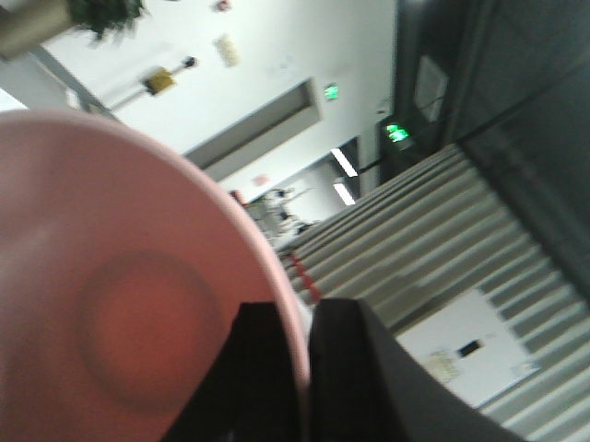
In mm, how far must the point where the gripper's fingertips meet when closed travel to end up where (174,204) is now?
56

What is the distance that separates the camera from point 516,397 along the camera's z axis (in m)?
2.429

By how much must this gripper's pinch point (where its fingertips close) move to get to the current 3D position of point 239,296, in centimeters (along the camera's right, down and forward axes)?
(-2.0, -0.4, 3.0)

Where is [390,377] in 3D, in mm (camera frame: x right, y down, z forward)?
(17, 29, 80)

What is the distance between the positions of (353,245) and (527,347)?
3.950ft

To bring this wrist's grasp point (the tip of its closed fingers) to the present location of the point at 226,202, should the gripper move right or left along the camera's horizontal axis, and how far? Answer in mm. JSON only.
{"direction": "left", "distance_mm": 18}

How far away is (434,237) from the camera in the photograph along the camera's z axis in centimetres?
300.0

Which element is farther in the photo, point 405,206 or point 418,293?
point 405,206

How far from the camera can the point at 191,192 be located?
13.3cm

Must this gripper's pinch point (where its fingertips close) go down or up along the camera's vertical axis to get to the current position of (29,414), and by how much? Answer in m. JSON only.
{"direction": "down", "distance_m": 0.034}

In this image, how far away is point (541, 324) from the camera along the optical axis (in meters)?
2.525

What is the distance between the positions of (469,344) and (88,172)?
254.6 centimetres

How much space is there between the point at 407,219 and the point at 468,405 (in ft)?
10.395

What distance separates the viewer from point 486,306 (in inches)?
94.28

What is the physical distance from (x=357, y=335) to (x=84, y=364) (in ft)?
0.359

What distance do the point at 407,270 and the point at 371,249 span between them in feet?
0.906

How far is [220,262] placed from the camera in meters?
0.146

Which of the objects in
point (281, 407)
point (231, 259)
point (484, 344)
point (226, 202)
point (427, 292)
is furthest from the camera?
point (427, 292)

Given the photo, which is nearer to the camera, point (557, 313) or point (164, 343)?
point (164, 343)

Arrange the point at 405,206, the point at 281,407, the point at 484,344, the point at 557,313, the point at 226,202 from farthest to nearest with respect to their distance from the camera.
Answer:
1. the point at 405,206
2. the point at 557,313
3. the point at 484,344
4. the point at 226,202
5. the point at 281,407

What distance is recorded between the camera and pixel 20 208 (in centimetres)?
13.3

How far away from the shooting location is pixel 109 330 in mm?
158

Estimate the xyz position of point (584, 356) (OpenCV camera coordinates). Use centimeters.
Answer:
(154.2, 77.6, 241.8)

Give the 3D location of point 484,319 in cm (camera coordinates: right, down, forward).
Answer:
(99.9, 57.2, 237.9)

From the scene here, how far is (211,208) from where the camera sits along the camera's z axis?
0.133m

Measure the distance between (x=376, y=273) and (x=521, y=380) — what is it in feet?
3.393

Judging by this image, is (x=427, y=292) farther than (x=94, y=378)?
Yes
